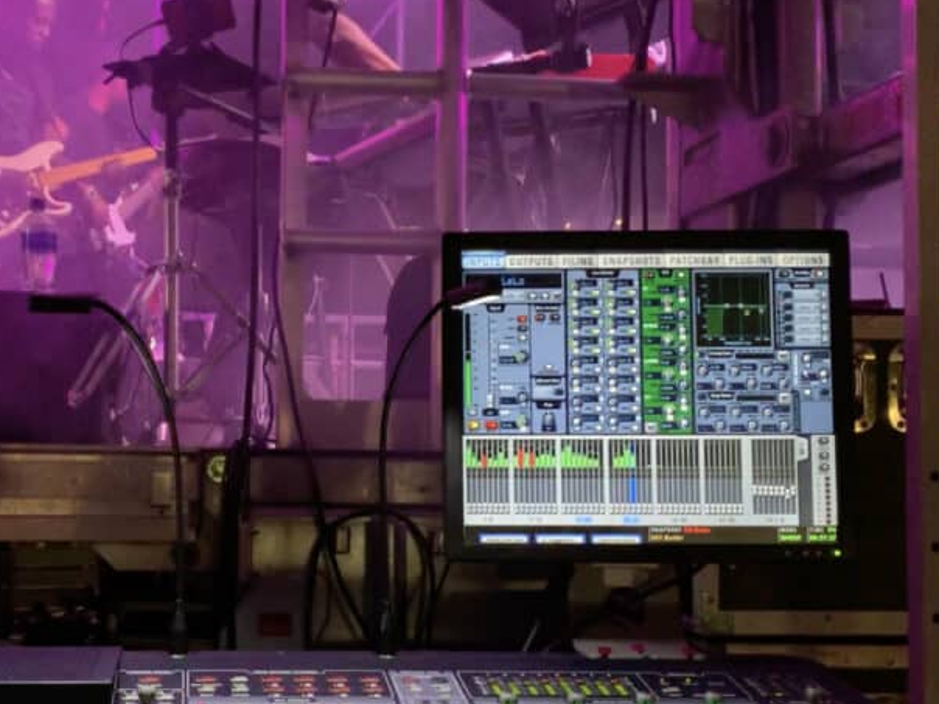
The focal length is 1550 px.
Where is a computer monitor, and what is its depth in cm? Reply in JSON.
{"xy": [649, 395], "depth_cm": 161.9}
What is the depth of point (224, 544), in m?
1.855
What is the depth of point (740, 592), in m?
1.700
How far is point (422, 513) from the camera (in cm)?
184.4
